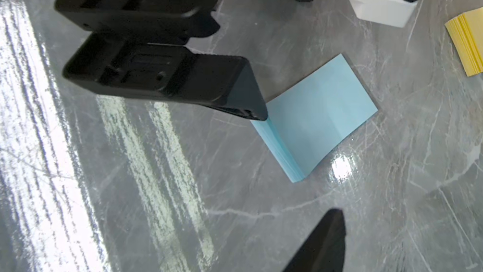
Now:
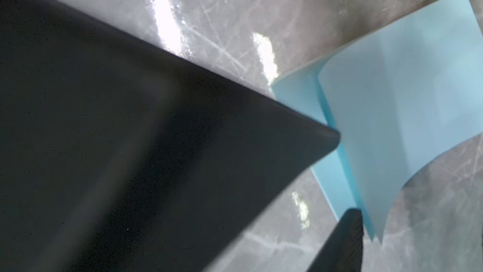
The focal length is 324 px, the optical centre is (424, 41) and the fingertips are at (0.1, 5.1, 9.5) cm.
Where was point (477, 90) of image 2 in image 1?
[357, 103]
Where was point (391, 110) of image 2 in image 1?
[313, 120]
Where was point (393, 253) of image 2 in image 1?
[327, 205]
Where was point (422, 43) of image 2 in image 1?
[323, 84]
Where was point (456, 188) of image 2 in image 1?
[357, 159]
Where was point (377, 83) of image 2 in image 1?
[300, 108]
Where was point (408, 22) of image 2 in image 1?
[314, 76]
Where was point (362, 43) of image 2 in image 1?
[291, 89]
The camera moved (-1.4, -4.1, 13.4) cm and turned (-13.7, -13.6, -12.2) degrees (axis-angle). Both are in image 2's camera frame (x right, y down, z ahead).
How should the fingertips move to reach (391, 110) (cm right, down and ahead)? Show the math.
Same point in image 1: (313, 120)
Lens distortion: small
Without the rotation = (313, 120) rotated by (13.7, 13.6, 12.2) degrees = (390, 24)
Shift in y = 24 - 110 = -86 px
Pixels from centre = 24 - 41 = -17 px
Depth = (focal length * move down - pixels from centre * move ahead) / shift = (324 * (-4.1) - (-17) * 13.4) / (-86) = (-1328.4 - (-227.8)) / (-86) = -1100.6 / (-86) = 12.8 cm
Right of the camera = (x - centre x) * depth / focal length = (391 - 424) * 12.8 / 324 = -1.3 cm
Down from the camera = (y - centre y) * depth / focal length = (110 - 41) * 12.8 / 324 = 2.7 cm
From the fingertips = (right, down, depth) - fingertips = (-1.3, 2.7, 12.8) - (0.1, 5.1, 9.5) = (-1.4, -2.4, 3.3) cm
Would closing now pinch that exact spot? no
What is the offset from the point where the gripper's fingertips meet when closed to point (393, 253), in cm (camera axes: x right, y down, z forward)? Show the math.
Same point in image 1: (327, 205)
Lens distortion: small
Without the rotation = (327, 205) rotated by (13.7, 13.6, 12.2) degrees = (390, 99)
Shift in y = 99 - 253 = -154 px
Pixels from centre = 99 - 41 = 58 px
Depth = (focal length * move down - pixels from centre * move ahead) / shift = (324 * (-4.1) - 58 * 13.4) / (-154) = (-1328.4 - 777.2) / (-154) = -2105.6 / (-154) = 13.7 cm
Right of the camera ~ -1.3 cm
Down from the camera ~ 8.4 cm
From the fingertips = (right, down, depth) - fingertips = (-1.3, 8.4, 13.7) - (0.1, 5.1, 9.5) = (-1.4, 3.3, 4.2) cm
Would closing now pinch that exact spot? no
